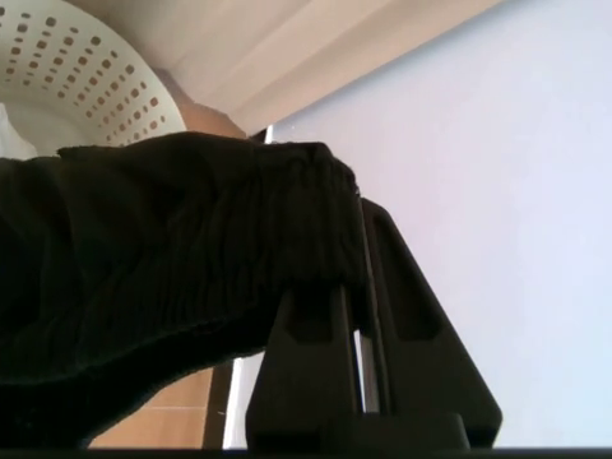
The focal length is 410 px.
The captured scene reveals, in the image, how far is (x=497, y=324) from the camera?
631mm

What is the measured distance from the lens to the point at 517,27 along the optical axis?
0.73 metres

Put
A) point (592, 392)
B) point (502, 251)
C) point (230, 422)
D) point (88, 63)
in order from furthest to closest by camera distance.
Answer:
point (230, 422), point (88, 63), point (502, 251), point (592, 392)

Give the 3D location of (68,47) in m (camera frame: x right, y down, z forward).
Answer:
(-0.443, -0.339, 0.780)

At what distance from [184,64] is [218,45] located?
14.9 cm

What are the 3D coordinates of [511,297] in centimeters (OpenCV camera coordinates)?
(31.7, 10.5, 62.5)

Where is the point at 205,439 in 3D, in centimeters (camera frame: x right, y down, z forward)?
(-25.2, 53.4, 105.3)

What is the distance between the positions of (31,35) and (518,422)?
3.316 ft

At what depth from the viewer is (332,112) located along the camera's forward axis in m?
1.06

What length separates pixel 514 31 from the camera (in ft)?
2.40

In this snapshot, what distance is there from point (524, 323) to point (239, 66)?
2.890ft

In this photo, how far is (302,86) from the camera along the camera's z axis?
1.08m

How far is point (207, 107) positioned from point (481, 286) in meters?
0.93

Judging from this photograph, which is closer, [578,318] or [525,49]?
[578,318]

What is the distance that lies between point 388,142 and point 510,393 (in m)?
0.53

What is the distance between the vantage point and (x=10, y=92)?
85.5cm

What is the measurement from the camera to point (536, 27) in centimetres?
70.2

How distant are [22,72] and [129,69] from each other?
217 millimetres

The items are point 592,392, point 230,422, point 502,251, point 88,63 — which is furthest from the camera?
point 230,422

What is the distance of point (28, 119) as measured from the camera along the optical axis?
35.01 inches

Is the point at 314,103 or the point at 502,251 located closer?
the point at 502,251

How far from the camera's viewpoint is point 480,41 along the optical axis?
77.8 cm

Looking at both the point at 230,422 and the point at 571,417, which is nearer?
the point at 571,417
